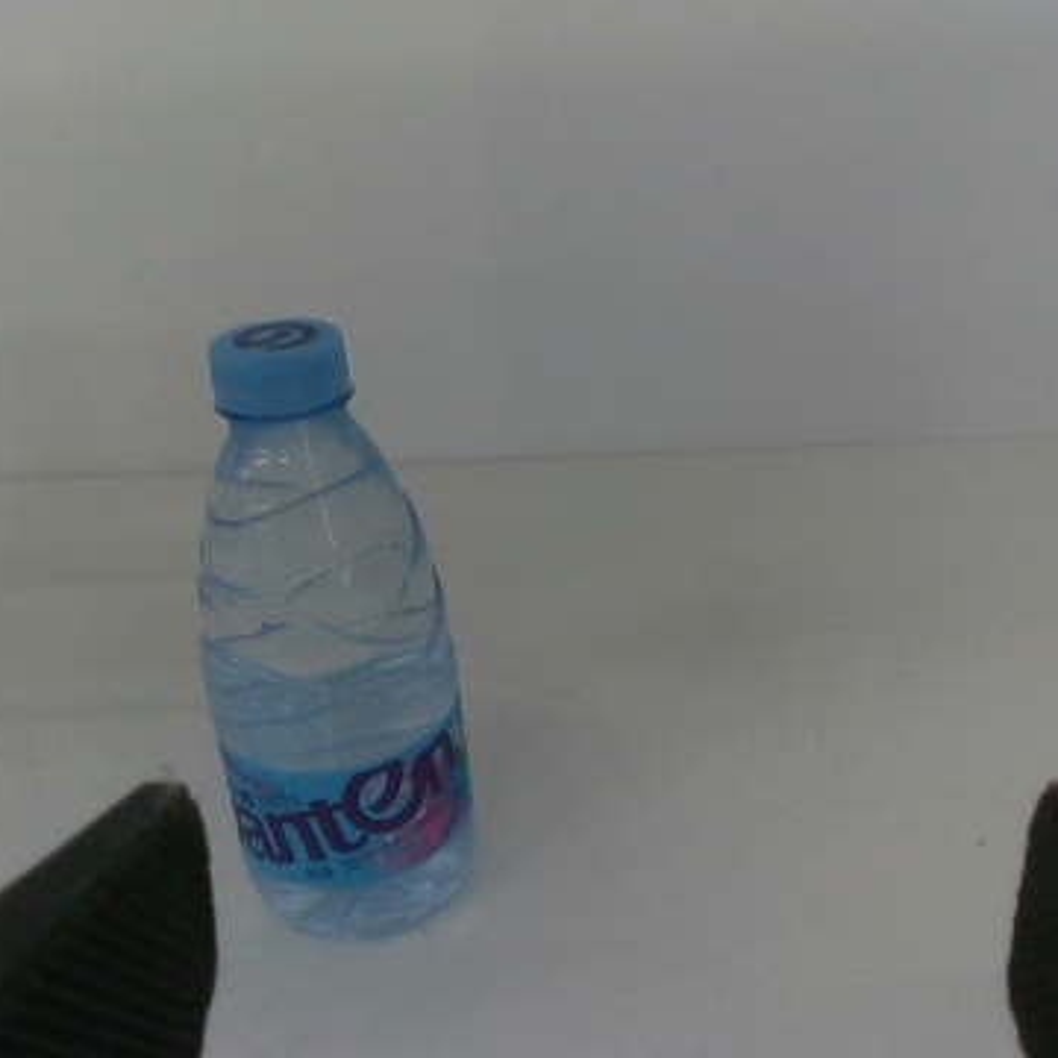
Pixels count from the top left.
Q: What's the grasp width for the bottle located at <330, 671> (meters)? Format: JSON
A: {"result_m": 0.063}
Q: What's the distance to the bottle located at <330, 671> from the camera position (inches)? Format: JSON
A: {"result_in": 12.8}
